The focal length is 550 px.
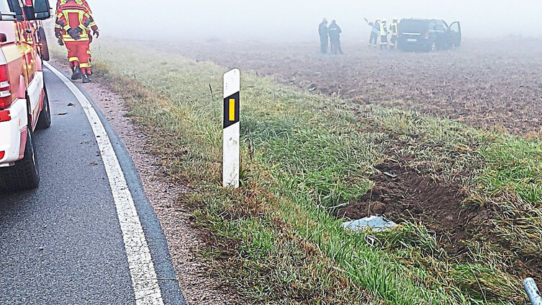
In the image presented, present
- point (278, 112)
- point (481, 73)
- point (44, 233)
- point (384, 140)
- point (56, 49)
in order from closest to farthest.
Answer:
point (44, 233)
point (384, 140)
point (278, 112)
point (481, 73)
point (56, 49)

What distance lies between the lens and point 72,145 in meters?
6.62

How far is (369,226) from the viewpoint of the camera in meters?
5.09

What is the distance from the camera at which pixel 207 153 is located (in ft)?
19.7

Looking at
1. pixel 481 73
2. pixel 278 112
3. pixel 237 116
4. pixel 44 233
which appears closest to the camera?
pixel 44 233

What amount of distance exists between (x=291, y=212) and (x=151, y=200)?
123cm

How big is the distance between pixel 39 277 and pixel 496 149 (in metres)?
5.10

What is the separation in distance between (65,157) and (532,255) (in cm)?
480

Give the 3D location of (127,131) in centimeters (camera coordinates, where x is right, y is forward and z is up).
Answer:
(-192, 727, 28)

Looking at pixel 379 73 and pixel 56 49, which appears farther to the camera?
pixel 56 49

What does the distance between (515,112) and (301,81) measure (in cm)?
684

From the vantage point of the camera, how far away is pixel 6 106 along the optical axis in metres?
4.25

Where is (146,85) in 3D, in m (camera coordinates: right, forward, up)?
(-2.70, 11.78, 1.45)

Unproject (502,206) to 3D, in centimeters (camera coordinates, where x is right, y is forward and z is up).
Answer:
(202, 479, -47)

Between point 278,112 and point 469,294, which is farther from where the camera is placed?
point 278,112

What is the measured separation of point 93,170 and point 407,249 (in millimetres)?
3225

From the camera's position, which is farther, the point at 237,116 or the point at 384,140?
the point at 384,140

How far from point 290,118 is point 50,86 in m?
5.53

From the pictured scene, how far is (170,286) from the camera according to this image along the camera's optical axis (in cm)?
337

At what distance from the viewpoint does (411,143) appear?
284 inches

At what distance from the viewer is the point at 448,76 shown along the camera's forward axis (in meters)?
15.7

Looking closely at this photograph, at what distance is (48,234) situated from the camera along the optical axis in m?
4.12

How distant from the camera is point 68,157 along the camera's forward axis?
6.14 metres
